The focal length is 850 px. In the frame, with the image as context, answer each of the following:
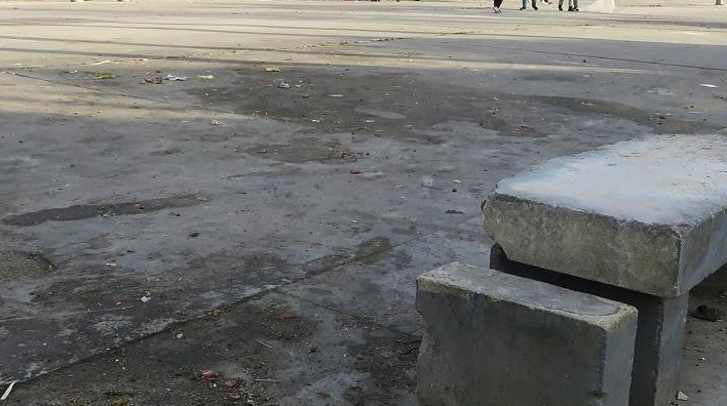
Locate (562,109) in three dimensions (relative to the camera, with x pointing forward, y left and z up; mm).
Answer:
(8373, -1992, 941)

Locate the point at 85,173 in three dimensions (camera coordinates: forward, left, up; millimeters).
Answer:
(5775, 1788, 195)

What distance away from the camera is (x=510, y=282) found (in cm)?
264

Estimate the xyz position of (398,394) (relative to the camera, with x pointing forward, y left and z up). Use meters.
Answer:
(2.94, -0.12, -0.65)

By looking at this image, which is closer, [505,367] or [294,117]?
[505,367]

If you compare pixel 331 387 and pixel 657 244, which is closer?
pixel 657 244

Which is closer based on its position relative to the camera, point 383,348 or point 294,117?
point 383,348

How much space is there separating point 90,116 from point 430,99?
3.24 meters

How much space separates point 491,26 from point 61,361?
16.8m

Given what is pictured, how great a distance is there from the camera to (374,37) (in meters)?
15.3

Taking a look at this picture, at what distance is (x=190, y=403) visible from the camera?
2.88m

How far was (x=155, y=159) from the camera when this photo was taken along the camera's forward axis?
6.20 m

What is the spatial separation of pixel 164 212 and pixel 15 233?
2.45ft

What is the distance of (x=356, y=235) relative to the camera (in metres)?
4.52

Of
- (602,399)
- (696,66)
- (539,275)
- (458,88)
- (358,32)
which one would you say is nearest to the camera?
(602,399)

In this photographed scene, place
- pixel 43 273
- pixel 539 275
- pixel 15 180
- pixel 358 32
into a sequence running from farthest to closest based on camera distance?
1. pixel 358 32
2. pixel 15 180
3. pixel 43 273
4. pixel 539 275

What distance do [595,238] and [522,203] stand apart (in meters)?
0.28

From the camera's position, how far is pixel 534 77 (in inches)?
416

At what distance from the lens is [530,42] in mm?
14970

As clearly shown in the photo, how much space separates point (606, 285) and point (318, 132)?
4.68 meters

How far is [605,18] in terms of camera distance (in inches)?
893

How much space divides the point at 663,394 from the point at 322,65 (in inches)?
358

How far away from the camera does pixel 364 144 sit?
22.2 ft
